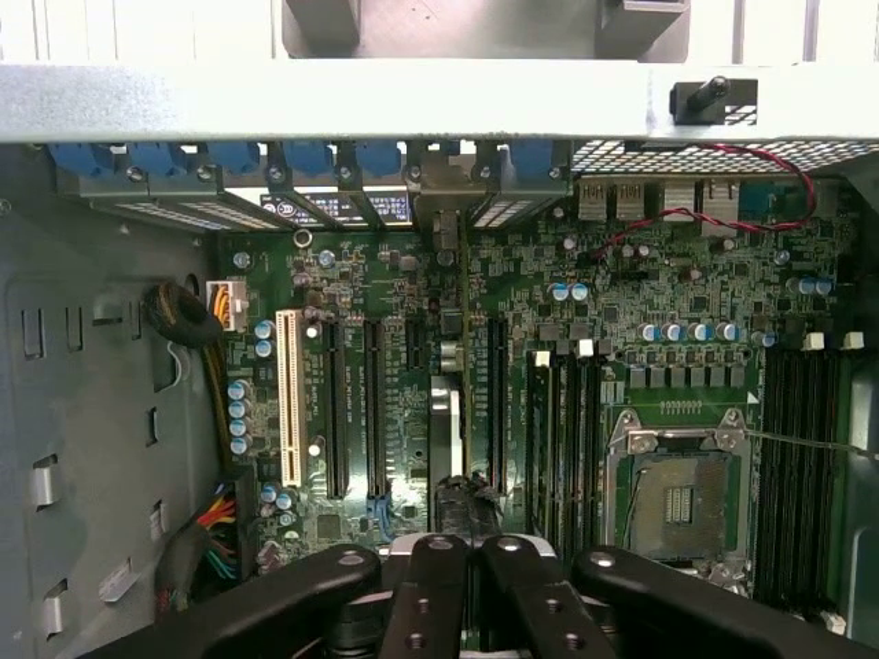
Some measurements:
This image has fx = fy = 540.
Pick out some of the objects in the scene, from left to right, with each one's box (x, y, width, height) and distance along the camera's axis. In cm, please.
- multicolored wire bundle: [198, 494, 38, 85], 24.1 cm
- green motherboard: [220, 184, 638, 387], 27.6 cm
- blue capacitor: [227, 379, 24, 22], 26.4 cm
- blue capacitor: [228, 400, 22, 19], 26.5 cm
- blue capacitor: [229, 419, 20, 18], 26.5 cm
- blue capacitor: [231, 435, 20, 21], 26.6 cm
- blue capacitor: [254, 320, 21, 19], 26.2 cm
- blue capacitor: [260, 483, 19, 21], 27.0 cm
- white PCI slot: [276, 310, 28, 177], 25.7 cm
- black memory slot: [324, 323, 25, 177], 27.2 cm
- black memory slot: [364, 320, 23, 177], 26.8 cm
- black memory slot: [488, 319, 20, 175], 26.7 cm
- blue capacitor: [551, 283, 18, 19], 26.4 cm
- blue capacitor: [570, 283, 19, 19], 26.2 cm
- multicolored wire bundle: [593, 144, 224, 114], 23.2 cm
- blue capacitor: [662, 323, 19, 19], 26.7 cm
- blue capacitor: [814, 277, 20, 20], 26.9 cm

